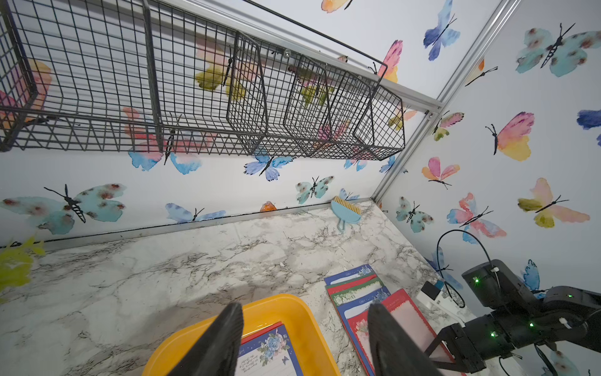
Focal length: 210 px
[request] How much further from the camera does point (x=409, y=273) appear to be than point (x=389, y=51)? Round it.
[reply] 18 cm.
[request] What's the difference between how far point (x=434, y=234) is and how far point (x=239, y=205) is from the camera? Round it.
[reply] 24 cm.
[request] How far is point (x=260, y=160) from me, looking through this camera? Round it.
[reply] 49 cm.
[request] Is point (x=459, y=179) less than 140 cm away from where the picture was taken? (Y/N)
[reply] Y.
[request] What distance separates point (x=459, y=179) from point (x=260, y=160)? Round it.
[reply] 65 cm.
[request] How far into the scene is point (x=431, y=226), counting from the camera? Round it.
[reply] 79 cm.
